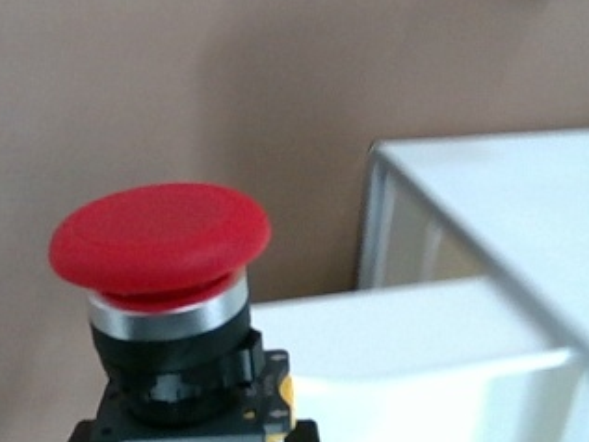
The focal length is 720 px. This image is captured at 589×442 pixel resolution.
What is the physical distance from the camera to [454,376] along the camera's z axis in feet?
0.92

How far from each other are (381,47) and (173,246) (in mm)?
337

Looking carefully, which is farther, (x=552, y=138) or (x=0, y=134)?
(x=552, y=138)

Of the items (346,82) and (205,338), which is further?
(346,82)

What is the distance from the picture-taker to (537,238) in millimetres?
351

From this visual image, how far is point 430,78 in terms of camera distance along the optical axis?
452 millimetres

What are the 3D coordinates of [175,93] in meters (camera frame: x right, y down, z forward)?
(-0.069, -0.074, 0.410)

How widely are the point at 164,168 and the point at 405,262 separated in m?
0.16

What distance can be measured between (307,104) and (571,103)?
0.19 m

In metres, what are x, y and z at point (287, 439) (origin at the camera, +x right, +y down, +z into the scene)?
(-0.002, 0.044, 0.148)

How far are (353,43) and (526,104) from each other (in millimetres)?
133

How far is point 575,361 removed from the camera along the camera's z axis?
0.956 feet

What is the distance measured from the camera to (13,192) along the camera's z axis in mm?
411

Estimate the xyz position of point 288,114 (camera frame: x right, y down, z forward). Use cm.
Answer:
(-0.4, -6.5, 43.7)

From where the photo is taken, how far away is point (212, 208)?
13.4 centimetres

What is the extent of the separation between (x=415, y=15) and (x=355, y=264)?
0.17 metres

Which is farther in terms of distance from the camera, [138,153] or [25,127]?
[138,153]

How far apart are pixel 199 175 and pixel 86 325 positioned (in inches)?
5.11

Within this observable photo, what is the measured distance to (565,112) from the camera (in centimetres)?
49.5

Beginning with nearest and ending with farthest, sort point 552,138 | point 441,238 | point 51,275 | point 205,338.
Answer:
point 205,338 < point 441,238 < point 51,275 < point 552,138

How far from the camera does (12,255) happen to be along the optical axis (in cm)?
43.0

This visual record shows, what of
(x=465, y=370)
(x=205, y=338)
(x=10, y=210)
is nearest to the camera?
(x=205, y=338)

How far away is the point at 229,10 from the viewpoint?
1.295ft
